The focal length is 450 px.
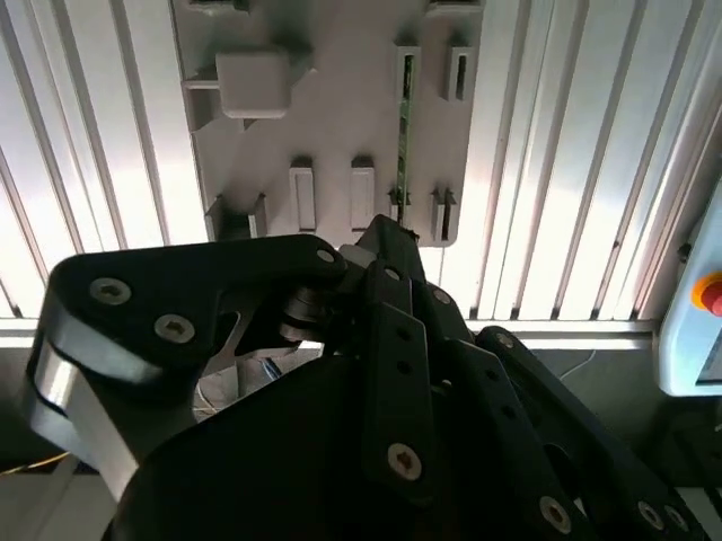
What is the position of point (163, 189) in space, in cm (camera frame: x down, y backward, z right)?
(-6.3, -36.4, -16.1)

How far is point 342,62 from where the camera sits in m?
0.313

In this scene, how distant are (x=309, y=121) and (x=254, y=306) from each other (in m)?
0.259

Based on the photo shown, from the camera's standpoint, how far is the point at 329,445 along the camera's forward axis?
0.232 ft

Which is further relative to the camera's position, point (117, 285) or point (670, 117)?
point (670, 117)

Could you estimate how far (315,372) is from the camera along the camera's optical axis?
8.5 cm

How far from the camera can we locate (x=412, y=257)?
152 millimetres

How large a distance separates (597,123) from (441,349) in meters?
0.314

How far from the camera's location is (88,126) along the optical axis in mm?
338

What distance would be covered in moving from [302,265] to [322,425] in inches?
1.76

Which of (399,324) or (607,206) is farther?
(607,206)

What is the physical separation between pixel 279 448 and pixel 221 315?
1.48 inches

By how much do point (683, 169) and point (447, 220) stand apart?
0.201 metres

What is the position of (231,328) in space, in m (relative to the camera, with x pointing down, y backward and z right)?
(0.014, -0.100, -0.029)

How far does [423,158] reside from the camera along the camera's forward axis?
347mm

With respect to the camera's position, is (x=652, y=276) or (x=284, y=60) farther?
(x=652, y=276)

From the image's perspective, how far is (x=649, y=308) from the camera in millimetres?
430

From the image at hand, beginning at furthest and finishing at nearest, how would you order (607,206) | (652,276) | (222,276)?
(652,276) → (607,206) → (222,276)

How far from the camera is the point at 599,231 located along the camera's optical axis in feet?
1.278

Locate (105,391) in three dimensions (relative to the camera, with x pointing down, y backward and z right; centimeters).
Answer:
(2.0, -7.0, -4.0)

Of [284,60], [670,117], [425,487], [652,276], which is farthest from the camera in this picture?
[652,276]

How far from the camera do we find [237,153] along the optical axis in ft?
1.129

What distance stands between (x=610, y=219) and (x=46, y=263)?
0.500 metres
